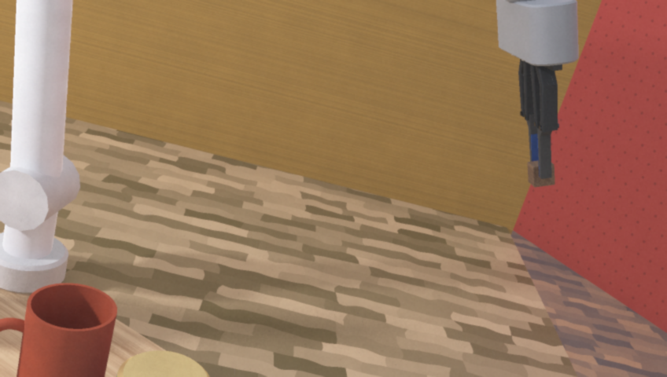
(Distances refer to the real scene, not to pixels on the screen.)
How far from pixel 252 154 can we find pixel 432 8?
0.391 metres

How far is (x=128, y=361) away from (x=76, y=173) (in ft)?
1.057

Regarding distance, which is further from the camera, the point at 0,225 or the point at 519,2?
the point at 0,225

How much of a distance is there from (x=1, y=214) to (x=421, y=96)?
2.422 ft

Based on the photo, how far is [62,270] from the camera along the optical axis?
0.893 m

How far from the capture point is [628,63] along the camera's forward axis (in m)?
3.150

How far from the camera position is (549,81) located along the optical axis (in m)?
0.706

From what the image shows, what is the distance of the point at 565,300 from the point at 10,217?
2.581 metres

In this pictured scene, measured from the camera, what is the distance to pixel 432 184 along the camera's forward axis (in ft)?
4.643

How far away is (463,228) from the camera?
4.550 ft

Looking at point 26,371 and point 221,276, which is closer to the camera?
point 26,371

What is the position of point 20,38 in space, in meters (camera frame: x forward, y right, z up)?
(0.787, -0.306, 0.147)

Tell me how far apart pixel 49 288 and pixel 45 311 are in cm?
2.3

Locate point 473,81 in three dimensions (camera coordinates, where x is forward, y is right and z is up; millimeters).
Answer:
(1346, 235, 180)

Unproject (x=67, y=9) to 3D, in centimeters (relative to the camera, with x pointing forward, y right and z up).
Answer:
(78.9, -26.1, 17.6)

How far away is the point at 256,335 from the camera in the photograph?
91.5 centimetres

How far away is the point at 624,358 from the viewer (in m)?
2.765

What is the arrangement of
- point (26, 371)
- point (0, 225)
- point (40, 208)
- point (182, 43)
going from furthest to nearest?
point (182, 43), point (0, 225), point (40, 208), point (26, 371)

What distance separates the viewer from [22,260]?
86.4cm

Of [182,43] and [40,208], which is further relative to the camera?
[182,43]

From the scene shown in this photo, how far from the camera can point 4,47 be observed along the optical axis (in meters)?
1.328

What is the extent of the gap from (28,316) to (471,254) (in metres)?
0.793

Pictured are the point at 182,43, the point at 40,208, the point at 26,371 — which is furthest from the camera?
the point at 182,43
